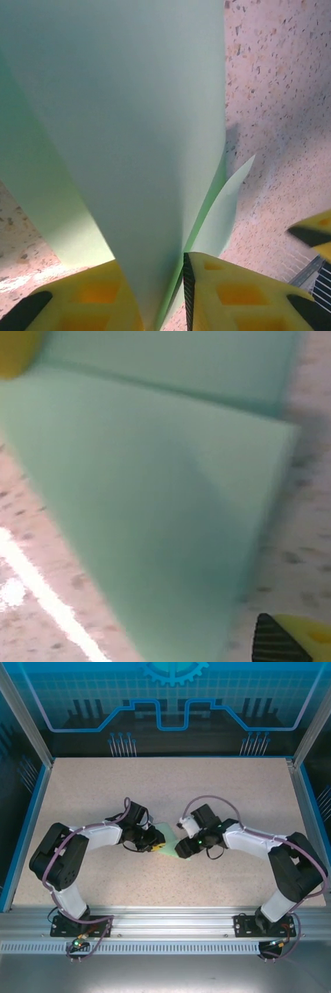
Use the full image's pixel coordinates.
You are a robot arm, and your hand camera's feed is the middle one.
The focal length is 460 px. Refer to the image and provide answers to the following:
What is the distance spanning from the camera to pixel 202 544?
0.454 feet

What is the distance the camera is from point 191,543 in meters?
0.139

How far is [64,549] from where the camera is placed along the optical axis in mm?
148

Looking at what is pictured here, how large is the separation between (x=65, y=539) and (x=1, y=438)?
1.64 inches

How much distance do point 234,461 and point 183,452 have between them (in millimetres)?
15

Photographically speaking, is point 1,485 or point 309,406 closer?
point 309,406

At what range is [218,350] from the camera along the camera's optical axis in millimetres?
137

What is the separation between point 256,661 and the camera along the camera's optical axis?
9.7 cm

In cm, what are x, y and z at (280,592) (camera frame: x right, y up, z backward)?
(3.2, -2.7, -13.4)

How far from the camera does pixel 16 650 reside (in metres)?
0.152

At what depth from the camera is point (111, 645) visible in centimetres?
14.5

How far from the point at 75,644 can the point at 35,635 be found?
0.047ft

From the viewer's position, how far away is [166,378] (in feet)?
0.459

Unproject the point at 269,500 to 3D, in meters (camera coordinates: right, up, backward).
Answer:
(0.029, -0.001, -0.134)

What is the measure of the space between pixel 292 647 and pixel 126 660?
77 millimetres
